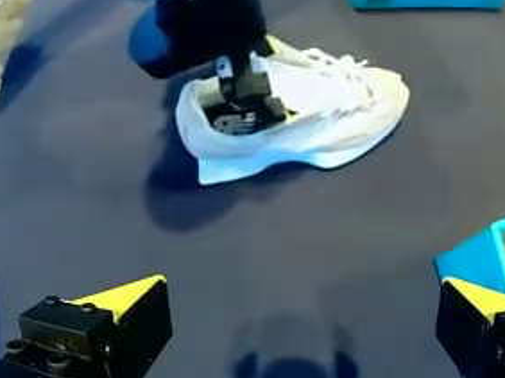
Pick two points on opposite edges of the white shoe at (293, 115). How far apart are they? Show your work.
Actual size ≈ 13.2 cm
Edges: (284, 45), (299, 161)
Size in the image = √((299 − 284)² + (161 − 45)²) = 117 px
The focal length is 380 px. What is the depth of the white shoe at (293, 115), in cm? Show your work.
Distance from the camera = focal length × actual size / size in the image = 380 × 13.2 / 117 = 42.9 cm
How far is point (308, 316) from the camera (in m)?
0.382
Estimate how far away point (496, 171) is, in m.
0.473
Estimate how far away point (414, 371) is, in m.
0.355
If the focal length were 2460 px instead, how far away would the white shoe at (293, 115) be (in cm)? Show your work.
Distance from the camera = focal length × actual size / size in the image = 2460 × 13.2 / 117 = 277.5 cm
